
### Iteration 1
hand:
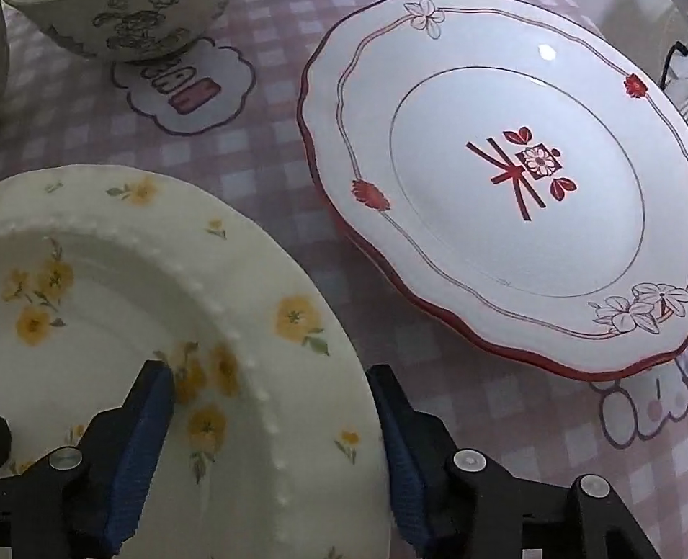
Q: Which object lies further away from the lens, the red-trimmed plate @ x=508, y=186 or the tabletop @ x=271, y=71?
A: the tabletop

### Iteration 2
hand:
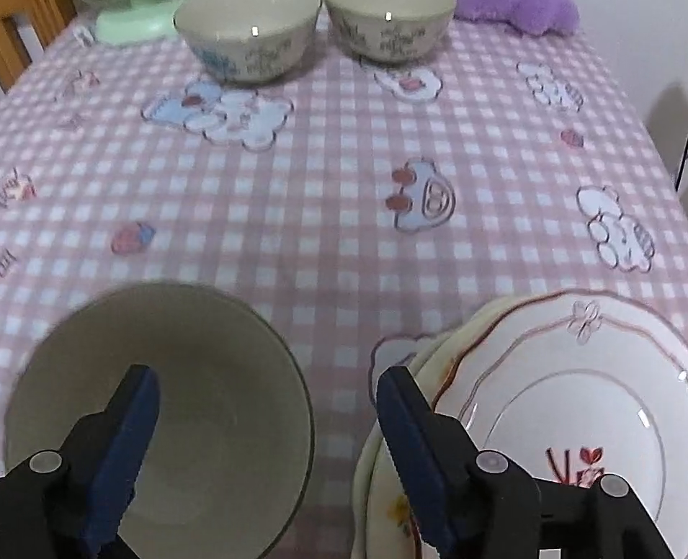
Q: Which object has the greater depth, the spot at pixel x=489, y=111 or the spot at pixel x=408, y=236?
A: the spot at pixel x=489, y=111
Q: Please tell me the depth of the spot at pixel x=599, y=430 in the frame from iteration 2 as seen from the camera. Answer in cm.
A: 19.0 centimetres
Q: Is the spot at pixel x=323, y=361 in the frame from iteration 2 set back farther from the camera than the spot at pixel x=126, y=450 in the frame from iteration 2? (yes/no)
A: yes

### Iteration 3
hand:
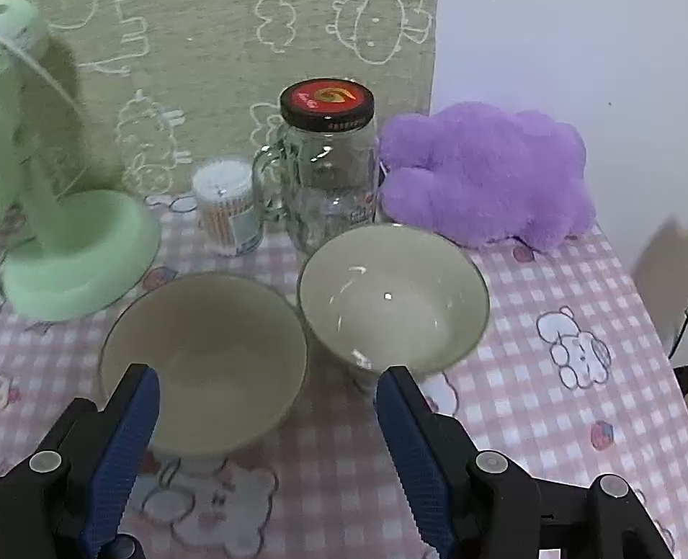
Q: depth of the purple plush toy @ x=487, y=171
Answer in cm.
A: 37.3 centimetres
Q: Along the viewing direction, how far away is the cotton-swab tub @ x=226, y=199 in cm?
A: 34.9 centimetres
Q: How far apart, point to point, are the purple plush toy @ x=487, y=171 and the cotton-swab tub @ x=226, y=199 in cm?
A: 22.8 centimetres
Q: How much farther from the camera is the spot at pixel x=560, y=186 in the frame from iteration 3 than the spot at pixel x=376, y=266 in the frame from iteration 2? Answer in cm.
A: 11.0 centimetres

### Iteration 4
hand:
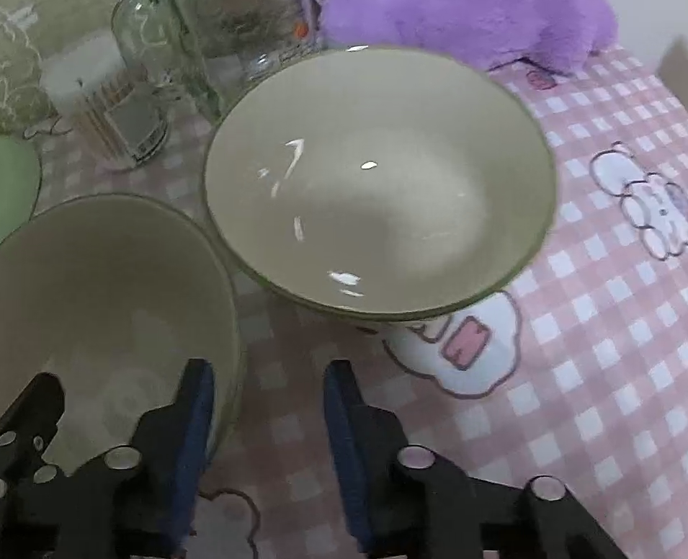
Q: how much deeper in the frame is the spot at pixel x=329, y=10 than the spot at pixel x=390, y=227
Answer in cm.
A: 3.7 centimetres
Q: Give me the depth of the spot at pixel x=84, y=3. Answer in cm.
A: 22.7 centimetres

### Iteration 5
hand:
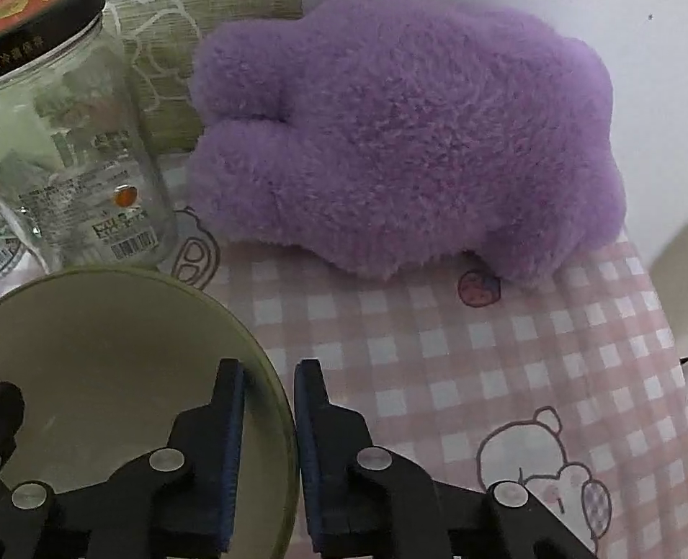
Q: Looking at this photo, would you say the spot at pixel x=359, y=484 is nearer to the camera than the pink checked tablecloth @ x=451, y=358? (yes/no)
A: yes
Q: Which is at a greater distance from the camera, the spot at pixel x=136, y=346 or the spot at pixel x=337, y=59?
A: the spot at pixel x=337, y=59

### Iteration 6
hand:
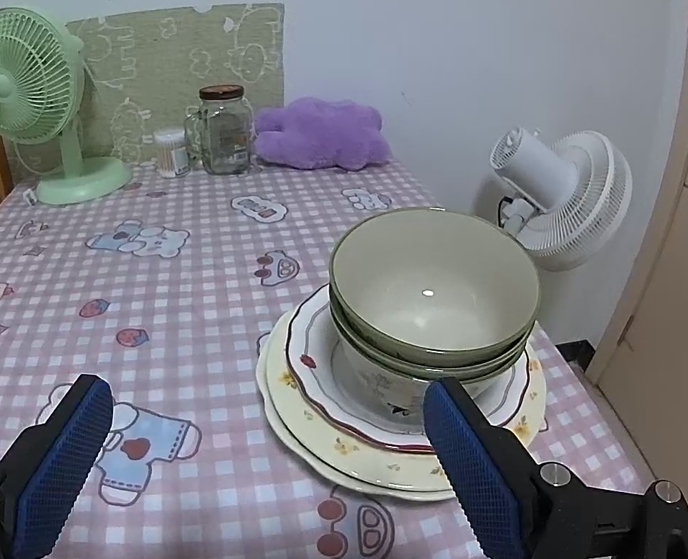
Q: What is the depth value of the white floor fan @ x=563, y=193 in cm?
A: 74.3 centimetres
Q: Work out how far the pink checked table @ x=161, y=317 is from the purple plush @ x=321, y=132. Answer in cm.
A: 44.0 centimetres
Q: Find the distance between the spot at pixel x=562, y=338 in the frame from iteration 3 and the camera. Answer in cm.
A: 35.0 centimetres
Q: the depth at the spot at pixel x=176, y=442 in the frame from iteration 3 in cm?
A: 21.7 centimetres
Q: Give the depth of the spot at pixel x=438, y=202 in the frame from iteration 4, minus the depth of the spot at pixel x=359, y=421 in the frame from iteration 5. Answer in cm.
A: 9.6 centimetres
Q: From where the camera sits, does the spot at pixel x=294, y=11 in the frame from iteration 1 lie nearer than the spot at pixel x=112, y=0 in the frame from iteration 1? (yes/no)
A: no
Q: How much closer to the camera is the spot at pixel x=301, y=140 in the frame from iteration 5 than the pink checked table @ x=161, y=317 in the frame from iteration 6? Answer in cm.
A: 21.1 centimetres
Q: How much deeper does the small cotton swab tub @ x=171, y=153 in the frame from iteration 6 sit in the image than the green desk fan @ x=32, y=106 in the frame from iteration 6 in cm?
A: 19.7 centimetres
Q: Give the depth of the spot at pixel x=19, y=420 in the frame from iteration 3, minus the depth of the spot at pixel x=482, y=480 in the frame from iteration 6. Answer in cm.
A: 18.1 centimetres
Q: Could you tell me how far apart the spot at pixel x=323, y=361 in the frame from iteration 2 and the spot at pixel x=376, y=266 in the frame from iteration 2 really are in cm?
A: 6.8 centimetres
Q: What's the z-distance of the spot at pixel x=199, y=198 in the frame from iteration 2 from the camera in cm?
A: 29.3 centimetres
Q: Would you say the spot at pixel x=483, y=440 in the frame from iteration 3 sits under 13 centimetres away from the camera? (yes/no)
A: no
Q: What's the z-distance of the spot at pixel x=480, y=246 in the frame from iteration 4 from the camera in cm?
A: 17.6 centimetres
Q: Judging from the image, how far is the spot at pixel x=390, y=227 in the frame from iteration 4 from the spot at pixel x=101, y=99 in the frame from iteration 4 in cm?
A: 16.6 centimetres
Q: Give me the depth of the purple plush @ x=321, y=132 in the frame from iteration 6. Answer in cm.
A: 70.5 centimetres
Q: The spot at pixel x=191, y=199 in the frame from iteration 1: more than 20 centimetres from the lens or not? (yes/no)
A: no
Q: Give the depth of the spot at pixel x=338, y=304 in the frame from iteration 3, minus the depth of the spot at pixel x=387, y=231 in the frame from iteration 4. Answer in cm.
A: 11.8 centimetres
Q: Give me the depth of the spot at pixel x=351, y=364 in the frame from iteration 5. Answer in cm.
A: 19.1 centimetres
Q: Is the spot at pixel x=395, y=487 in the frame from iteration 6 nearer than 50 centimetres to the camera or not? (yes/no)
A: yes
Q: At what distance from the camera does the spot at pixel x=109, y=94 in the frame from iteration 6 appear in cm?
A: 66.5 centimetres
